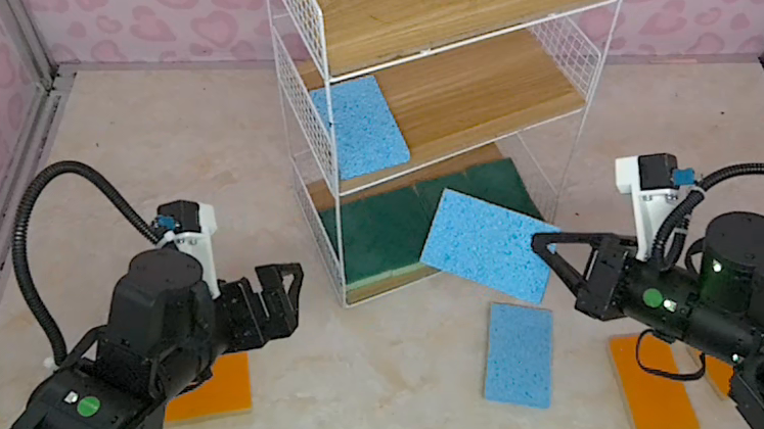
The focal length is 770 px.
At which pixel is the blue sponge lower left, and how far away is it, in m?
(367, 134), 0.804 m
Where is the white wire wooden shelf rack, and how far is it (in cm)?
(430, 9), 70.0 cm
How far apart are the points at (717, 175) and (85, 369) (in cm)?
53.9
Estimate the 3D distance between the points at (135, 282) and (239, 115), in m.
0.62
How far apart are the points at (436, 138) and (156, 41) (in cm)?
60.6
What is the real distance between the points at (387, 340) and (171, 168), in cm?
40.8
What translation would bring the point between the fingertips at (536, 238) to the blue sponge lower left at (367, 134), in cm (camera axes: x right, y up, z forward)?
-16.0, 9.8, 8.0
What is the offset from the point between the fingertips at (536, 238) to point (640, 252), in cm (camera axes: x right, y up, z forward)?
6.9, 0.0, -8.5
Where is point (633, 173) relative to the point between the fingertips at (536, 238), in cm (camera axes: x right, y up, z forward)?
7.0, 6.6, -6.3
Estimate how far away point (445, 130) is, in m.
0.82
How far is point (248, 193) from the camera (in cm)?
108.3
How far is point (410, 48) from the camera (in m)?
0.67
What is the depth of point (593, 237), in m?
0.67
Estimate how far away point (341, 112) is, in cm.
82.4
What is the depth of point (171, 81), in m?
1.23
